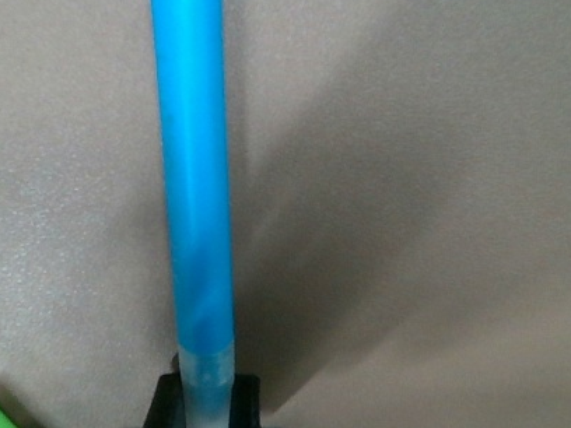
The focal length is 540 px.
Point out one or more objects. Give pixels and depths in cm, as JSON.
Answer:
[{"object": "blue marker", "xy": [192, 192], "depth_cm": 12.0}]

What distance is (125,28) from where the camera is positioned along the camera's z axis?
127 mm

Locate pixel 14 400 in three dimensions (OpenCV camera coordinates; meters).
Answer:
(-0.082, 0.057, 0.158)

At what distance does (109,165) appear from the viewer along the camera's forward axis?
0.137 meters

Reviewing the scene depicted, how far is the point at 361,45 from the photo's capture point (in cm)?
13.2

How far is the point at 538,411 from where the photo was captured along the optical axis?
16.8 centimetres

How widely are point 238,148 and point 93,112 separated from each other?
3.8 centimetres

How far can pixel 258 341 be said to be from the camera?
15.6 centimetres

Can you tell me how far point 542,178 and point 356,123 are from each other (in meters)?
0.051

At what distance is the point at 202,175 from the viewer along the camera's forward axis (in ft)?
0.390

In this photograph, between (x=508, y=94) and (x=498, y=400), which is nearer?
(x=508, y=94)

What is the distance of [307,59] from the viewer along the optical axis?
132 mm

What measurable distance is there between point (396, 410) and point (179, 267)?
0.083 meters

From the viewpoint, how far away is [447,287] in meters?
0.154

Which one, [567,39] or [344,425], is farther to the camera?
[344,425]

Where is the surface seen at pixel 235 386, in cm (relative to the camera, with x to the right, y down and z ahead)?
(-1.4, 4.8, 14.9)

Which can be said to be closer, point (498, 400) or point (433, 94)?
point (433, 94)
